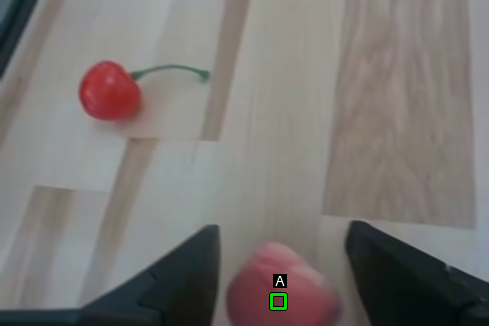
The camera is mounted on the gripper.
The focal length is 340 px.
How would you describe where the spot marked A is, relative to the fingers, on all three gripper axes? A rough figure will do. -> 0 cm to the left; 0 cm down; 3 cm back
